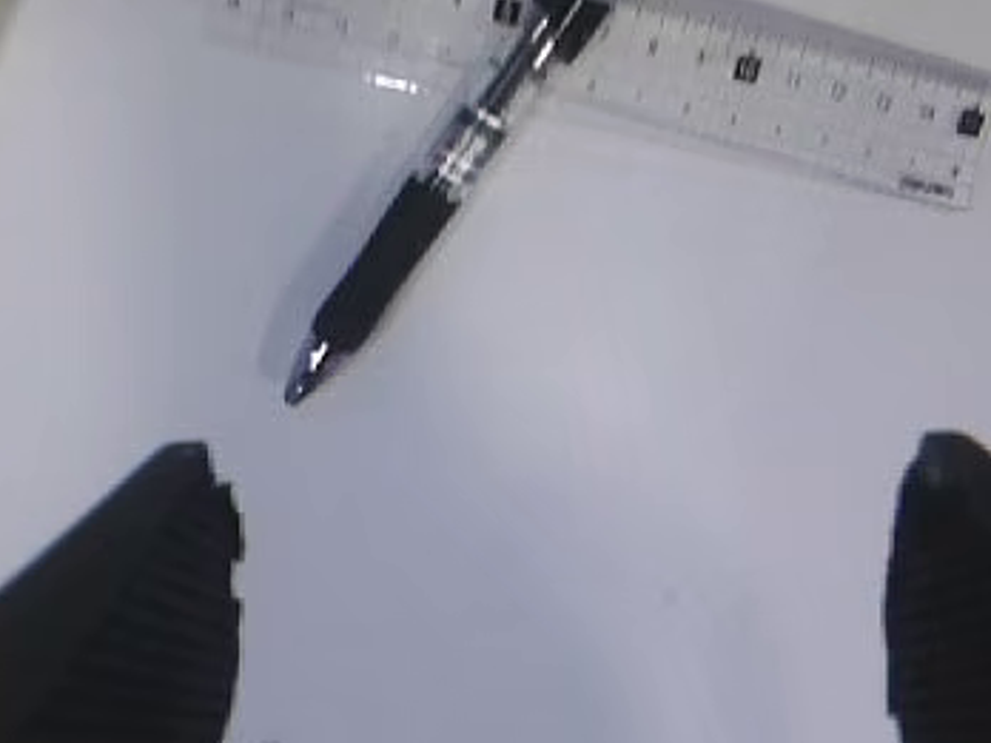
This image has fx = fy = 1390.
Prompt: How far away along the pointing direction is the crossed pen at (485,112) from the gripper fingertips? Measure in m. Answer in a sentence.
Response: The crossed pen at (485,112) lies ahead of the gripper tips, along the gripper axis, by 0.156 m.

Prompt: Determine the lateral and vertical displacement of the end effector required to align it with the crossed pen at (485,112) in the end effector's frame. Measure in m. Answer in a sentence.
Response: The sideways and vertical offset from the gripper's axis to the crossed pen at (485,112) is 0.011 m to the left and 0.027 m down.

